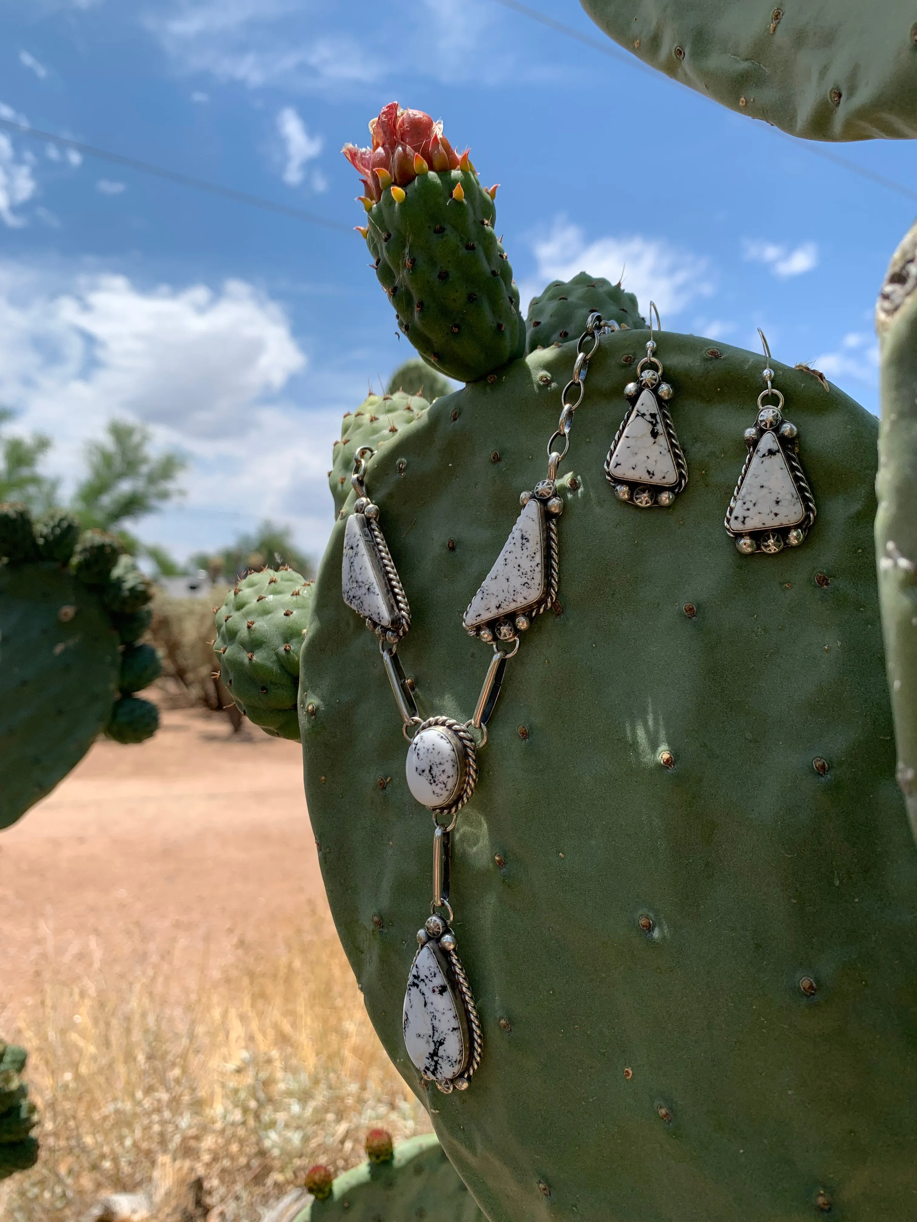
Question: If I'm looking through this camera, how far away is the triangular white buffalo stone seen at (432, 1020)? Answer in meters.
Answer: Approximately 0.376 meters.

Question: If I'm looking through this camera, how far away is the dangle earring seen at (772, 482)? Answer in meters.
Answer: Approximately 0.326 meters.

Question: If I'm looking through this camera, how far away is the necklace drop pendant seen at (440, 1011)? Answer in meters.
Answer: Approximately 0.374 meters.

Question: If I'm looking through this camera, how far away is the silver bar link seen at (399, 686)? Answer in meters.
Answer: Approximately 0.398 meters.

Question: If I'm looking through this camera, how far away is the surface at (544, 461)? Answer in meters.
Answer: Approximately 0.372 meters.

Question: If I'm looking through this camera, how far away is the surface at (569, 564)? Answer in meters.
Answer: Approximately 0.359 meters.

